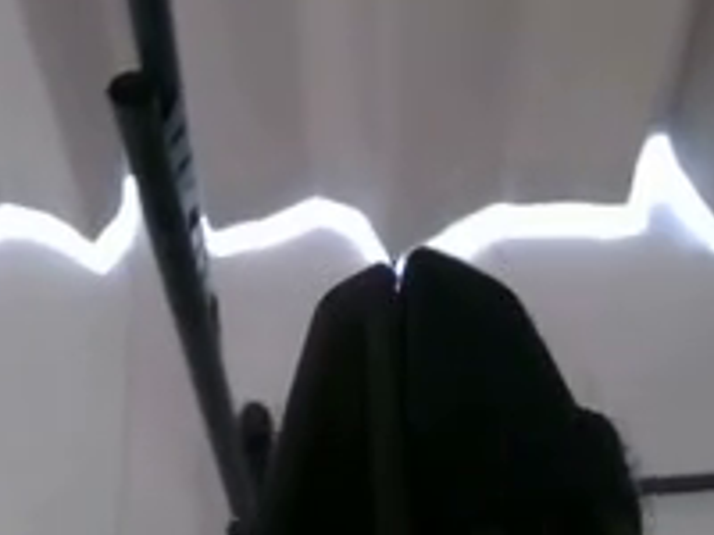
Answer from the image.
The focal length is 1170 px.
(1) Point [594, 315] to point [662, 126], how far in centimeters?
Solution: 22 cm.
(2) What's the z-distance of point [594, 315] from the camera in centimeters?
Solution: 131 cm.
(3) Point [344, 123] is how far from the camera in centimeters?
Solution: 123 cm.
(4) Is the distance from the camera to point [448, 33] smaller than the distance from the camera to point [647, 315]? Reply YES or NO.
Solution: YES.
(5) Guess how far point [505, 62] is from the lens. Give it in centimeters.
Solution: 116 cm.
